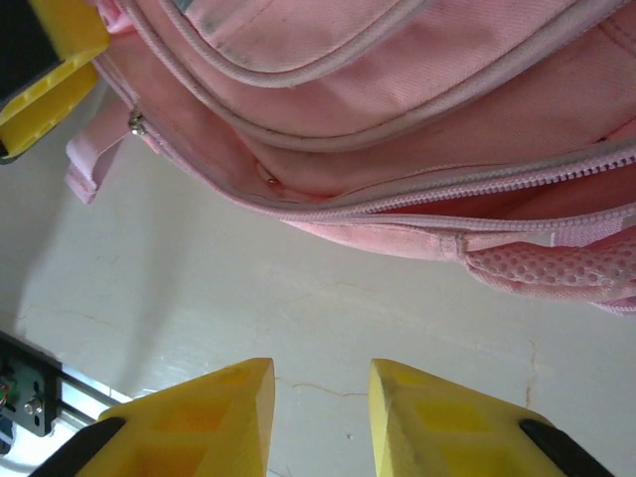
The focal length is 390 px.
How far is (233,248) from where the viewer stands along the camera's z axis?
229mm

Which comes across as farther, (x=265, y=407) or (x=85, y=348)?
(x=85, y=348)

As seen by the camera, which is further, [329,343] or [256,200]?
[329,343]

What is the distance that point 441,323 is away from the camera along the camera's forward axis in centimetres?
19.1

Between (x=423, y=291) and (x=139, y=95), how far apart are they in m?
0.16

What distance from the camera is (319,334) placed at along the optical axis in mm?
219

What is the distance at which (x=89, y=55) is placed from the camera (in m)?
0.16

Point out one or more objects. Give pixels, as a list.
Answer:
- zipper (467, 194)

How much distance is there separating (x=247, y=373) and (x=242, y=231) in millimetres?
148

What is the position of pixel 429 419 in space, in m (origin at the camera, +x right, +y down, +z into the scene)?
(0.021, 0.034, 0.072)

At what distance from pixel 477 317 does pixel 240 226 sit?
134 mm

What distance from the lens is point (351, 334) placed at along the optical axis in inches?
8.32

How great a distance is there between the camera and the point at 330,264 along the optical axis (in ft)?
0.68

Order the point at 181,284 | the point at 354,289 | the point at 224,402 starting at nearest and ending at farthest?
1. the point at 224,402
2. the point at 354,289
3. the point at 181,284

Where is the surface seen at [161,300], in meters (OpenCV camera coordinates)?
(-0.103, 0.043, 0.260)

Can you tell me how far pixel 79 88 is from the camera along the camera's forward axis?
0.21m

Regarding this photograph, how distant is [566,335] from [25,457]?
1.544ft

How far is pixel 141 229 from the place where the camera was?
25.4 centimetres
